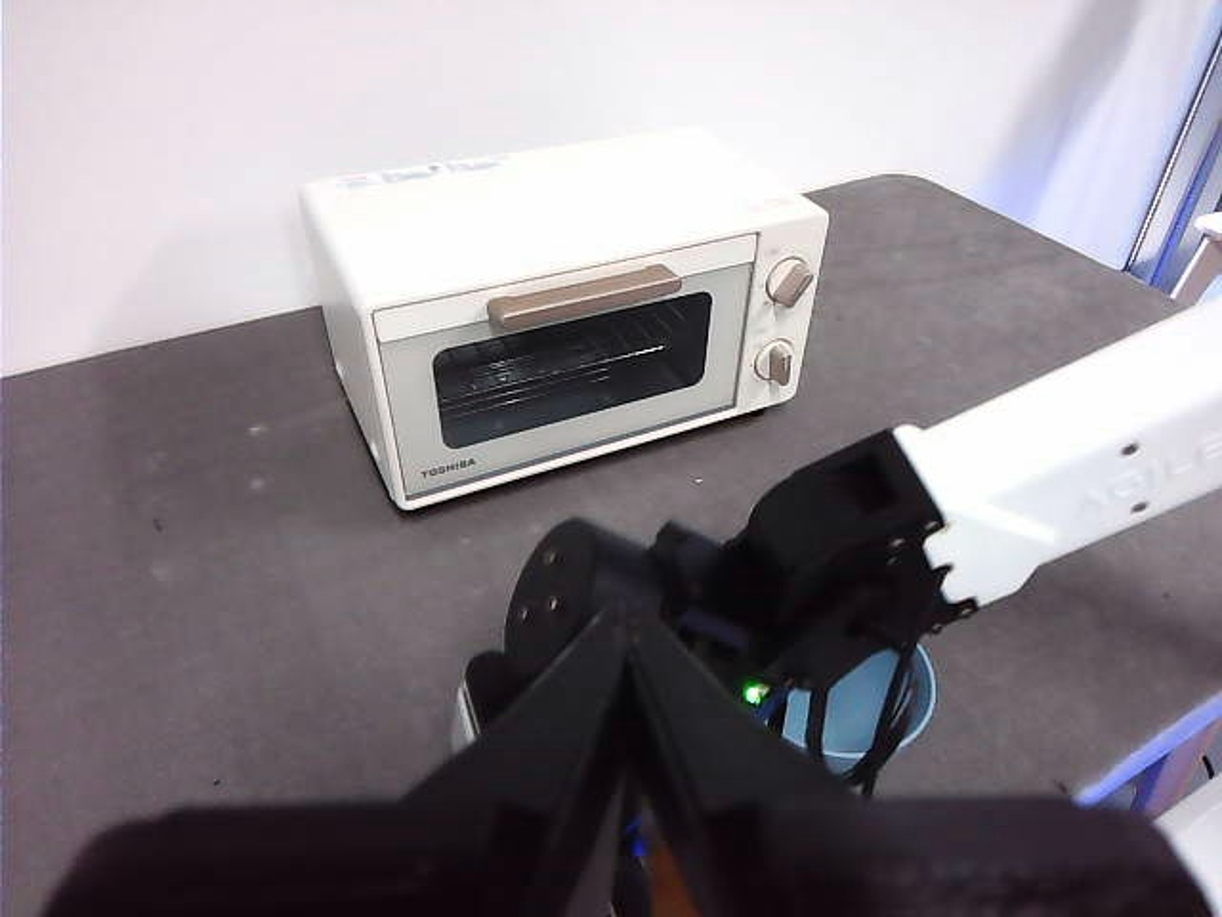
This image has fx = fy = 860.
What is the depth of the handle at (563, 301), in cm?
59.7
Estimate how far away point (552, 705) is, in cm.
9.7
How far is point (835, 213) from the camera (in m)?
1.137
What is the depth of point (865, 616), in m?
0.377
